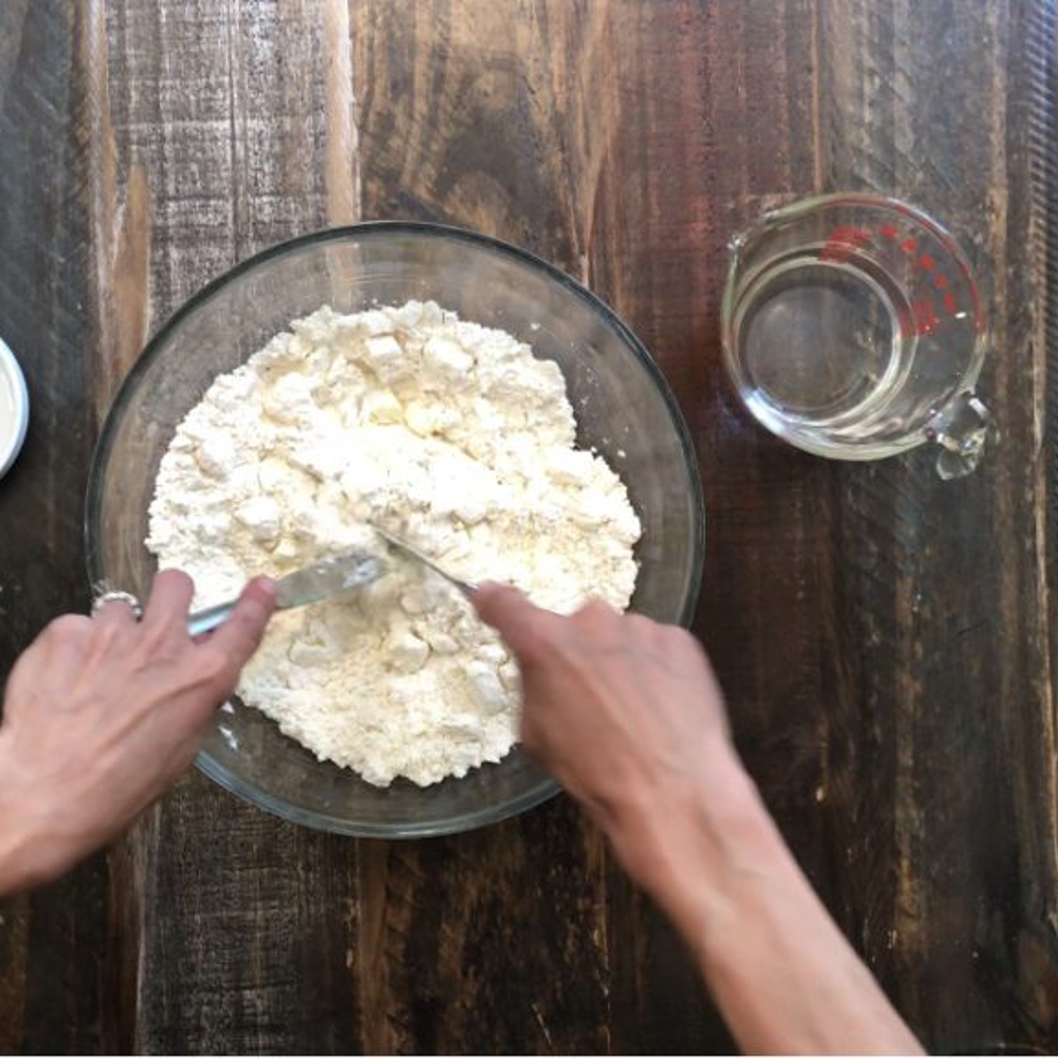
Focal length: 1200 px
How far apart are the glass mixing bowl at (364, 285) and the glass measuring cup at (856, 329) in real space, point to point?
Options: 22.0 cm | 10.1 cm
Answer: 22.0 cm
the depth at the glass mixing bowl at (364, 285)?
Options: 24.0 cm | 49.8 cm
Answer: 49.8 cm
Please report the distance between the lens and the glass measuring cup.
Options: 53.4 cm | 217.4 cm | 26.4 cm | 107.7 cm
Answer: 53.4 cm
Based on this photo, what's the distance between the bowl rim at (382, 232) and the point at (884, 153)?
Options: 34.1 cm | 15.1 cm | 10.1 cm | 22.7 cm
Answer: 22.7 cm
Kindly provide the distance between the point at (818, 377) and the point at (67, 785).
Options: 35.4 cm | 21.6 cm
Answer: 35.4 cm
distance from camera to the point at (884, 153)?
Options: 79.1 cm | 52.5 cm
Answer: 52.5 cm
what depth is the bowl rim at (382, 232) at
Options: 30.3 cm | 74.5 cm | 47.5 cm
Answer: 47.5 cm
